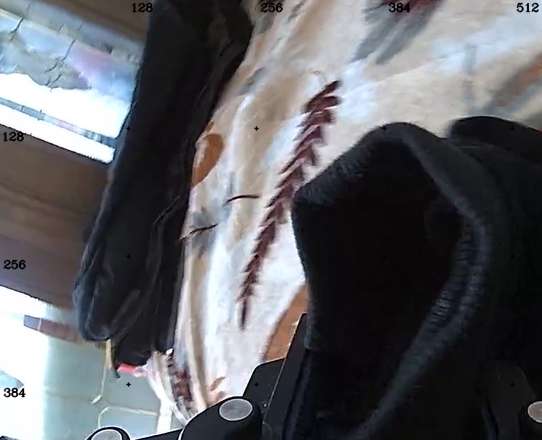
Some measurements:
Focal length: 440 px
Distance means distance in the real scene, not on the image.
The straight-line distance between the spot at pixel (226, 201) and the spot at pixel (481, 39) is 302 mm.
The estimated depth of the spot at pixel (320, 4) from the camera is 442 mm.
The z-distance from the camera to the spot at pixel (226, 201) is 458 mm.
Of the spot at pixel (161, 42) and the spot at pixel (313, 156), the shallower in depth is the spot at pixel (313, 156).
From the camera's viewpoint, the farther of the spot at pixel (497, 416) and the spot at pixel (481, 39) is the spot at pixel (481, 39).
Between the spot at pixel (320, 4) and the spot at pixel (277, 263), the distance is 288 mm.
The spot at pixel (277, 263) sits 344 mm from the camera.
